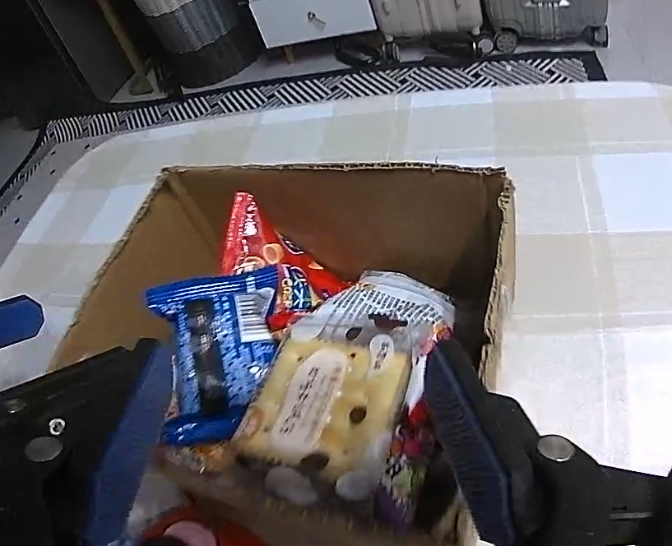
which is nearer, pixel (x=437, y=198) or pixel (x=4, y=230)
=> pixel (x=437, y=198)
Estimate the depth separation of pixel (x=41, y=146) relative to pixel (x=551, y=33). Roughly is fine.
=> about 504 mm
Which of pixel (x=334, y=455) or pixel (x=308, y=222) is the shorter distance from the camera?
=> pixel (x=334, y=455)
